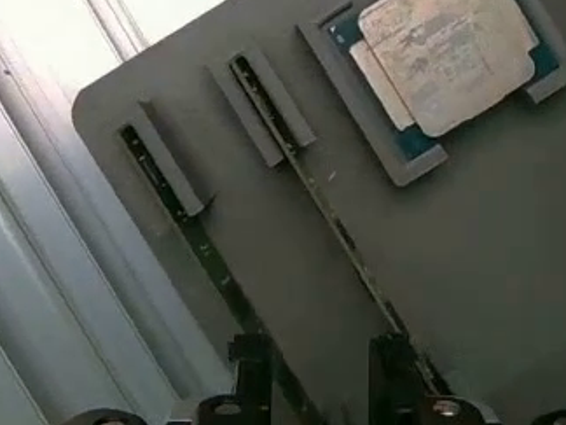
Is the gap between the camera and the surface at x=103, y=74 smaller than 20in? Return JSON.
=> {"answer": true}
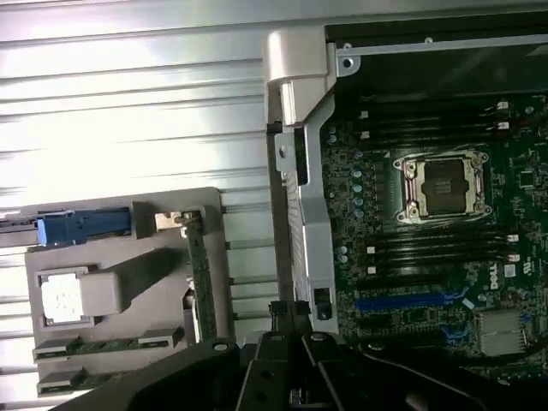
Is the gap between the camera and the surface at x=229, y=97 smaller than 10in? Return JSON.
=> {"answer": false}
